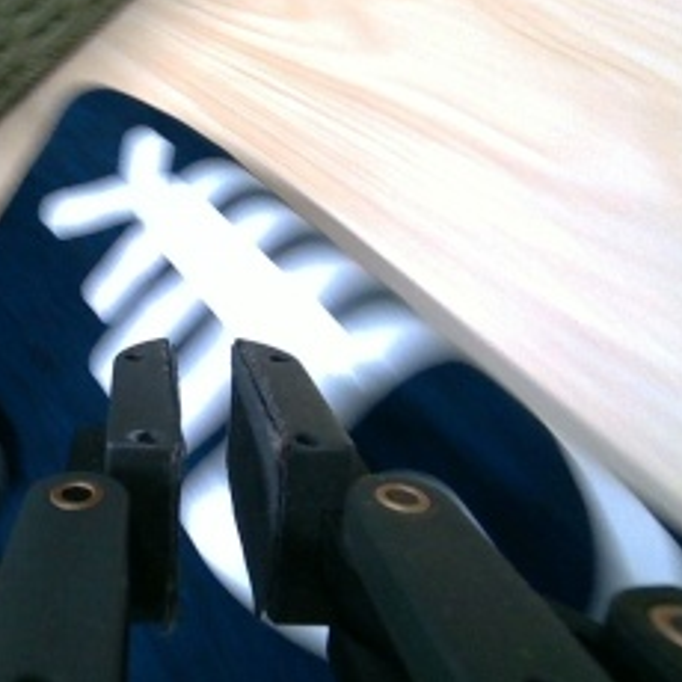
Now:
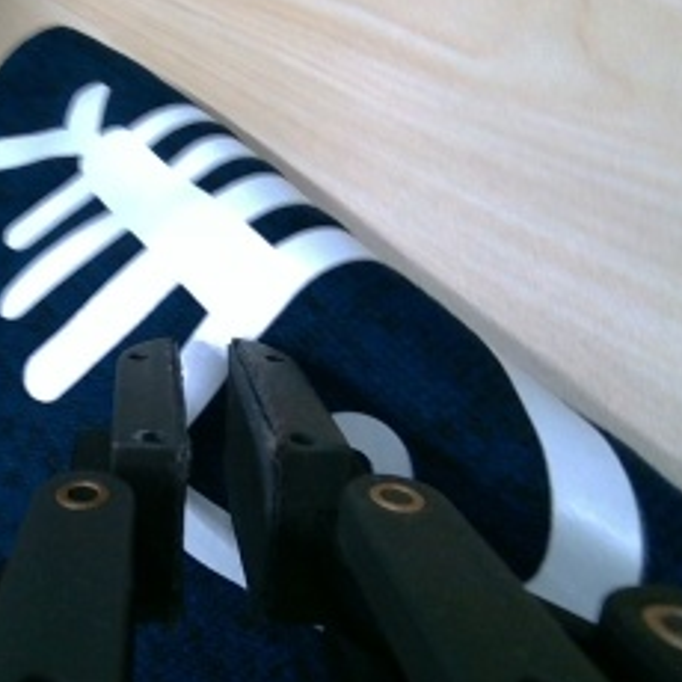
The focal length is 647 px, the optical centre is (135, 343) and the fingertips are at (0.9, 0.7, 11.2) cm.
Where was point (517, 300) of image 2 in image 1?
[598, 402]
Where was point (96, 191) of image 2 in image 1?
[166, 253]
